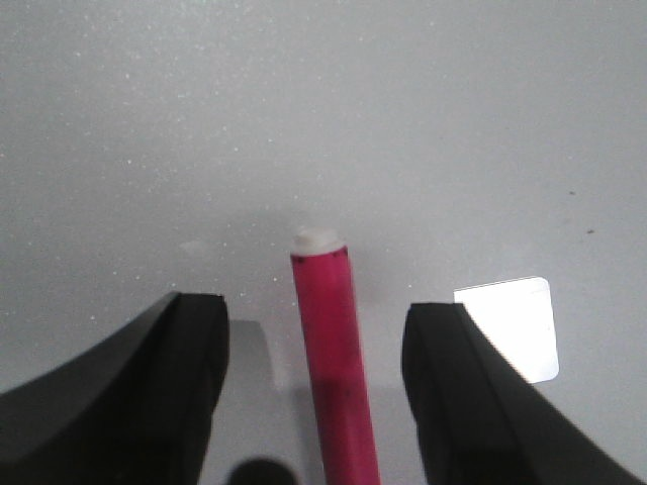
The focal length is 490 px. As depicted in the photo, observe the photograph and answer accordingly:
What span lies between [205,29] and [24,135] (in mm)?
58

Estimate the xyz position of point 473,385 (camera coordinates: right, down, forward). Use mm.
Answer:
(26, 28, 85)

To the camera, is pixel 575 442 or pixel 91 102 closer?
pixel 575 442

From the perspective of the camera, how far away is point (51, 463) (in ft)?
0.207

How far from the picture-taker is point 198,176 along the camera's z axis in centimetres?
14.2

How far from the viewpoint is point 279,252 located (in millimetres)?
145

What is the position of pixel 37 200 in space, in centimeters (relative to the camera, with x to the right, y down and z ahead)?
(-8.0, -0.5, 13.9)

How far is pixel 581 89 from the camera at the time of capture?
14.9cm

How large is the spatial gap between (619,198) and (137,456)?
0.482ft

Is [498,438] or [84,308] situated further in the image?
[84,308]

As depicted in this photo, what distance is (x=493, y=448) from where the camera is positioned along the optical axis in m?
0.072

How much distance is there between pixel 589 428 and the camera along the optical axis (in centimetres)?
15.6

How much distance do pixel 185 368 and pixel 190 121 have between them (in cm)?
7.7

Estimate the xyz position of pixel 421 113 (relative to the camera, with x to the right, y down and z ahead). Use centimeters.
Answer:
(2.8, -3.1, 14.6)

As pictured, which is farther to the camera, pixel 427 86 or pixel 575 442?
pixel 427 86

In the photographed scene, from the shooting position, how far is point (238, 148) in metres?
0.143

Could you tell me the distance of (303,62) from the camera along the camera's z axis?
142 mm

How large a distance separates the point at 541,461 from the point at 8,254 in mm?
140

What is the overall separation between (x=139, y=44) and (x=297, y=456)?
0.128 m

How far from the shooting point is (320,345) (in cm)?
13.6

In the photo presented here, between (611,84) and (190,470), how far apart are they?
15.1 cm
